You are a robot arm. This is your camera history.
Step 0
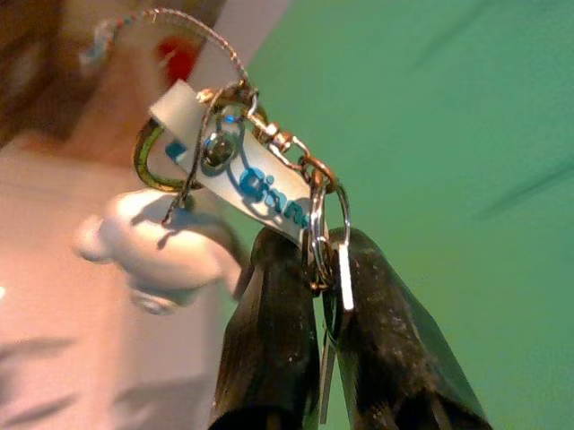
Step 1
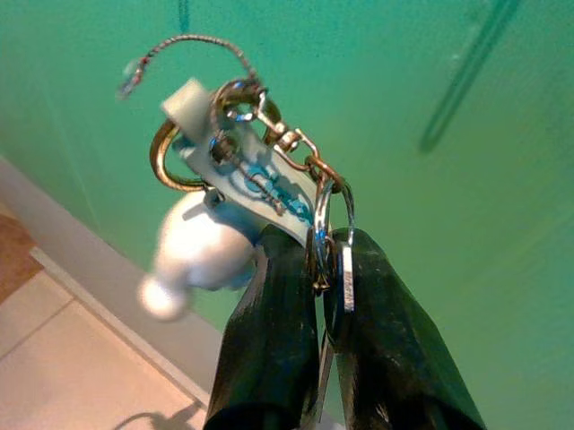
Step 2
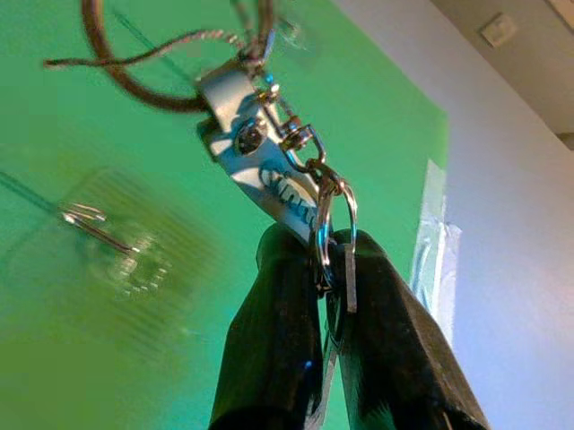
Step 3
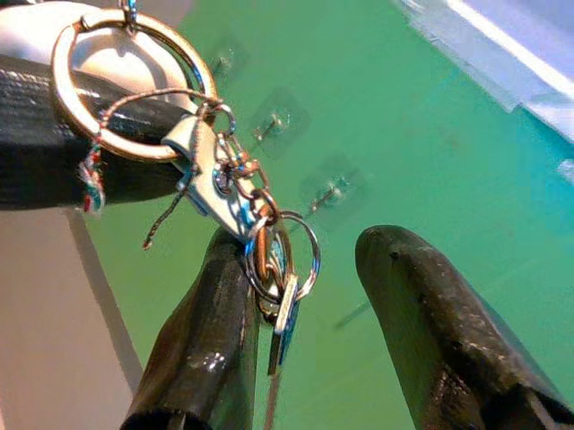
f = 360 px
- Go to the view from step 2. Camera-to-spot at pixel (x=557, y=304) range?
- Around 36.7 centimeters.
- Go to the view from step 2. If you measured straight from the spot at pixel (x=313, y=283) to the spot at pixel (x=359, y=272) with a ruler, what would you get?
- Around 1.0 centimeters.
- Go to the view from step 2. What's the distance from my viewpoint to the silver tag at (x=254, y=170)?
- Around 8.1 centimeters.
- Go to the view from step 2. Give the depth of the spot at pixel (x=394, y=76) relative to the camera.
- Around 32.1 centimeters.
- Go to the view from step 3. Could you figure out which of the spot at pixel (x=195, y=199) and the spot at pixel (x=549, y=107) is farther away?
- The spot at pixel (x=549, y=107).
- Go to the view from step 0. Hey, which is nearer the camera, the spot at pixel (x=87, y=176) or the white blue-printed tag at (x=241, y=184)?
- The white blue-printed tag at (x=241, y=184).
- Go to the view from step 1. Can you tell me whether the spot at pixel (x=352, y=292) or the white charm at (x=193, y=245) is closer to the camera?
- The spot at pixel (x=352, y=292).
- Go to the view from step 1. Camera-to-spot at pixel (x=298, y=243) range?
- Around 8.5 centimeters.
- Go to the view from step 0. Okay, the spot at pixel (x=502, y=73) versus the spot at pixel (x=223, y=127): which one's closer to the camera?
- The spot at pixel (x=223, y=127).
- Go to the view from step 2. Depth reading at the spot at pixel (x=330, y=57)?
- Around 26.5 centimeters.
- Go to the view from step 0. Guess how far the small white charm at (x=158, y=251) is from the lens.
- Around 9.4 centimeters.
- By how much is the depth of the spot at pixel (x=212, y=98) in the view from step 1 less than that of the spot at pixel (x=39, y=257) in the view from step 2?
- 3.5 centimeters.
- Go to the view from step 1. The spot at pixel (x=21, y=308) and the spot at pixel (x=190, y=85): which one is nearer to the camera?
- The spot at pixel (x=190, y=85).
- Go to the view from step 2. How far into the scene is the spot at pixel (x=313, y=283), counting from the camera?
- Around 7.5 centimeters.
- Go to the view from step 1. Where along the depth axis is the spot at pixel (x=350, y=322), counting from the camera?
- Around 6.7 centimeters.
